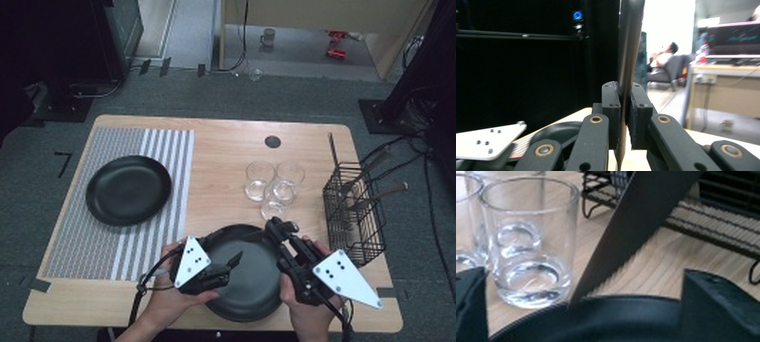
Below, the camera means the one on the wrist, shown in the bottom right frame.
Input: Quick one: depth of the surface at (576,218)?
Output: It's 27.2 cm away.
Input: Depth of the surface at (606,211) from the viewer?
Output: I'd say 45.3 cm.
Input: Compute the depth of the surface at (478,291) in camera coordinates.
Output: 9.0 cm, roughly.
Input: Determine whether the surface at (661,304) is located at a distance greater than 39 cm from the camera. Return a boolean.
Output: false
